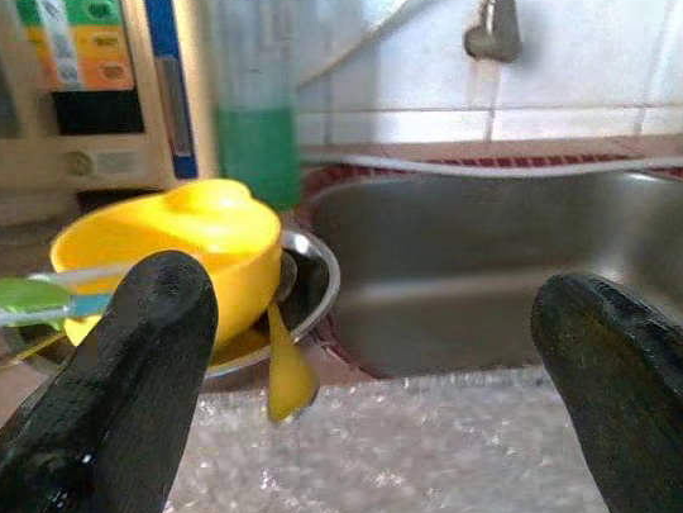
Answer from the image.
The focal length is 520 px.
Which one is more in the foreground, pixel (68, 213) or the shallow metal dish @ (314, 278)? the shallow metal dish @ (314, 278)
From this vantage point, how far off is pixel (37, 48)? 34.2 centimetres
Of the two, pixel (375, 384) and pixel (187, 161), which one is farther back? pixel (187, 161)
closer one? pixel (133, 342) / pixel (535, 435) pixel (133, 342)
